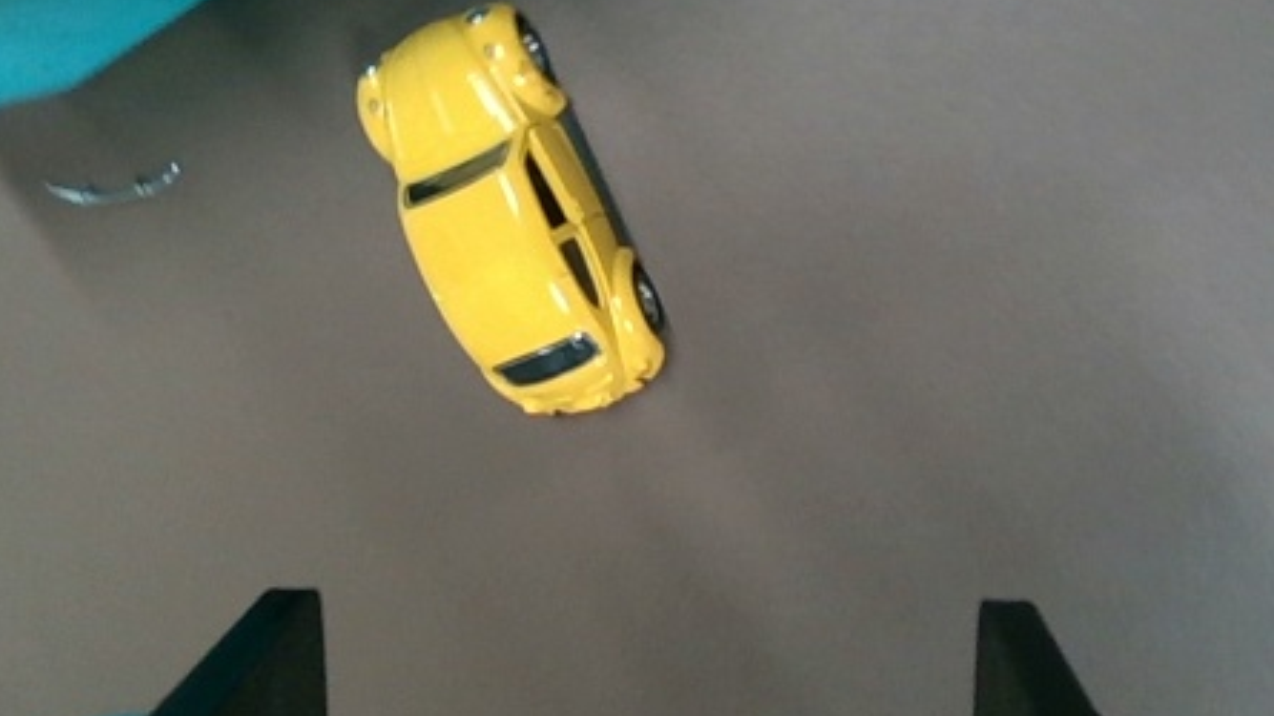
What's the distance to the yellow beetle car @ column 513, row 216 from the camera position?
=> Around 0.257 m.
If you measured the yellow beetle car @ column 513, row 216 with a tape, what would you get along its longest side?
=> I make the yellow beetle car @ column 513, row 216 about 0.103 m.
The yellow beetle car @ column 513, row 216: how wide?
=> Something like 0.051 m.
